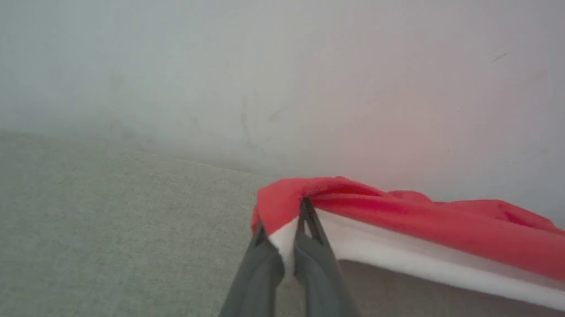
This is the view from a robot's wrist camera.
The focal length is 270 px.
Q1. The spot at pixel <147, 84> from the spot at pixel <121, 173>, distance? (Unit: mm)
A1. 157

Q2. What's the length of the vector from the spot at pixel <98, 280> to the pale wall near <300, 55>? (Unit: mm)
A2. 247

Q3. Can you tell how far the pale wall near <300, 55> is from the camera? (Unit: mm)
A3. 282

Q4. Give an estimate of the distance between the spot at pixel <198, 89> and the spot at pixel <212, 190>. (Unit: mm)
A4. 154

